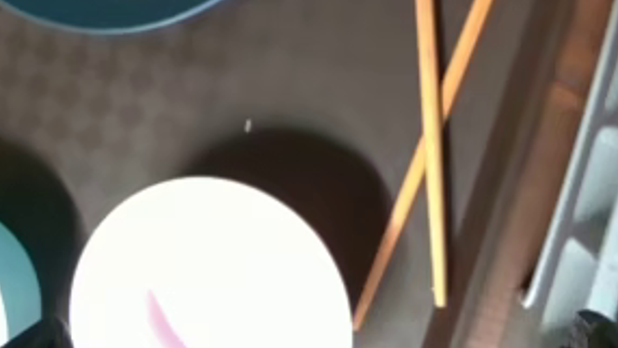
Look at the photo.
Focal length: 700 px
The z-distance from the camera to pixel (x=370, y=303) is 12.5 inches.
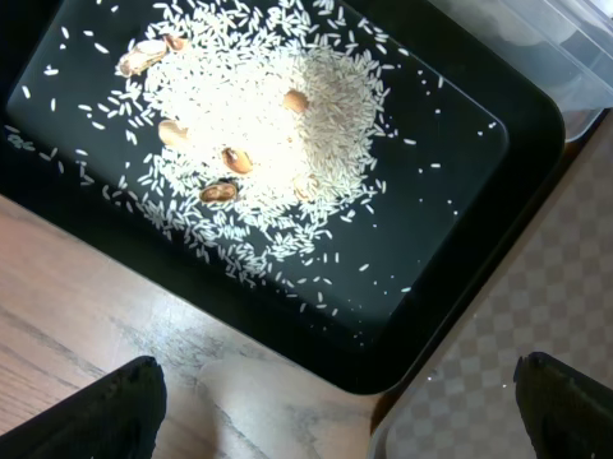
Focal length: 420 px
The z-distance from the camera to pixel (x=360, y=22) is 9.0 inches.
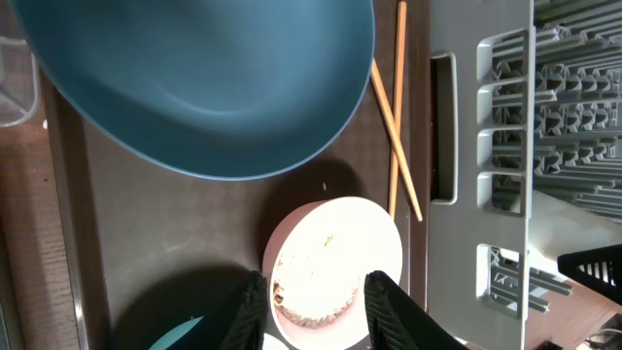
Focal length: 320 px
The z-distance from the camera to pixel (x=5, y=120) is 6.6 inches.
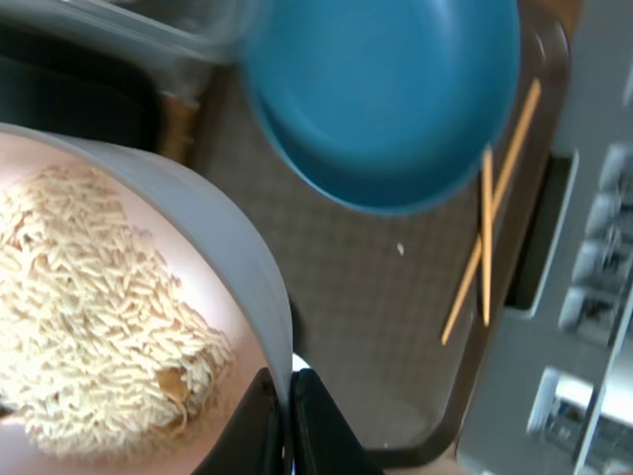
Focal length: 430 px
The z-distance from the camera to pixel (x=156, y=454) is 5.4 inches.
